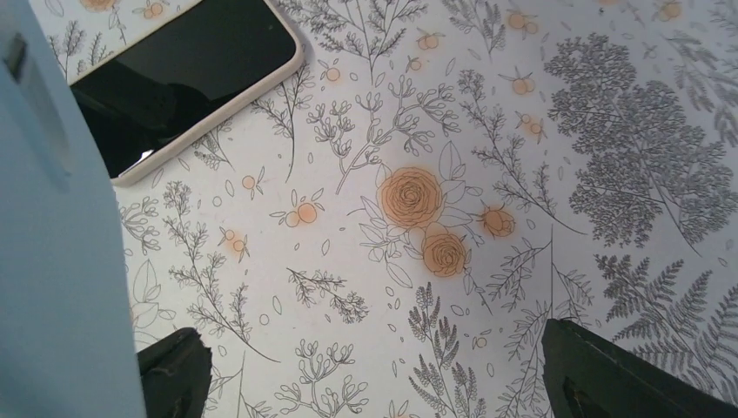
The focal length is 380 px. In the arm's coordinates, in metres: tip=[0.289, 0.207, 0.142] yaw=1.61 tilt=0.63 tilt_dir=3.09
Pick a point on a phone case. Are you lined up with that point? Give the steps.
Phone case: at (175, 147)
Going straight down, the gripper lands at: (367, 308)
Gap right in the image ~ -0.119 m
Gap up in the image ~ 0.098 m
Image right, in the arm's axes = (cos(yaw), sin(yaw)) = (cos(1.61), sin(1.61)) = (-0.039, 0.999)
Image up, in the arm's axes = (-sin(yaw), cos(yaw)) = (-0.999, -0.039)
Move = gap right * image right + gap up * image up = -0.119 * (-0.039, 0.999) + 0.098 * (-0.999, -0.039) = (-0.093, -0.123) m
Target = tip + move = (0.289, 0.207) + (-0.093, -0.123) = (0.196, 0.084) m
Length of the move = sqrt((-0.093)**2 + (-0.123)**2) = 0.154 m
Lined up (within 0.02 m)? 0.154 >= 0.02, so no
